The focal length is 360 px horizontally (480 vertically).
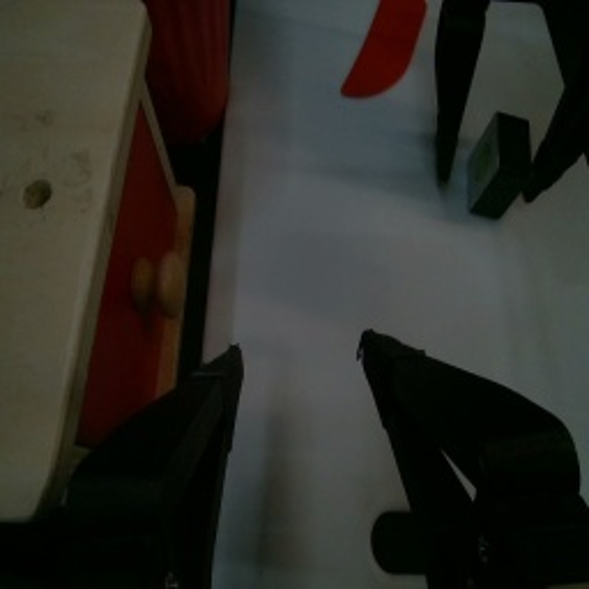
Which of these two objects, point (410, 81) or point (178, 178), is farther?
point (410, 81)

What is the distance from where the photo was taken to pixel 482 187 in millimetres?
211

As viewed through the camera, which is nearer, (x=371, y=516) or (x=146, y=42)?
(x=146, y=42)

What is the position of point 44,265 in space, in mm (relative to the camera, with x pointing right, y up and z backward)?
(-72, 8, -102)

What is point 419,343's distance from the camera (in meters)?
0.200

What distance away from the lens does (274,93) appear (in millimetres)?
246

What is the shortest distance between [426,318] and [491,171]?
0.073 m

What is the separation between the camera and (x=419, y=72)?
257 millimetres

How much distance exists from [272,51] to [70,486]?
0.823 feet

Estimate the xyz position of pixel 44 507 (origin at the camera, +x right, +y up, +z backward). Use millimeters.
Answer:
(-62, -38, -87)

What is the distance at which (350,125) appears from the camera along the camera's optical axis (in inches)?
9.48

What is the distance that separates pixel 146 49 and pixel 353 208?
13.1 cm

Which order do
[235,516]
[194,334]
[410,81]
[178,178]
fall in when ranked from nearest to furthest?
[235,516] < [194,334] < [178,178] < [410,81]

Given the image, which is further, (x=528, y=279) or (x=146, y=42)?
(x=528, y=279)

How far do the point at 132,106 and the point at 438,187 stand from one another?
0.602ft

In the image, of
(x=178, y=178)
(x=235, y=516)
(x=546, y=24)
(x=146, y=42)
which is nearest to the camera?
(x=146, y=42)

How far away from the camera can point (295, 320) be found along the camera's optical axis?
0.200 m

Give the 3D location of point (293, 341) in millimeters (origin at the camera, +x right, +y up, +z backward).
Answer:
(-1, -17, -197)

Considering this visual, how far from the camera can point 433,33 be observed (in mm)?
270

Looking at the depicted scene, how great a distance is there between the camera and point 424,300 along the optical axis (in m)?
0.207

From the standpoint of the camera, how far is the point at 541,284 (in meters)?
0.213

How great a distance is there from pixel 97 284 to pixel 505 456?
0.362ft

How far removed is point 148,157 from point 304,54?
150 millimetres
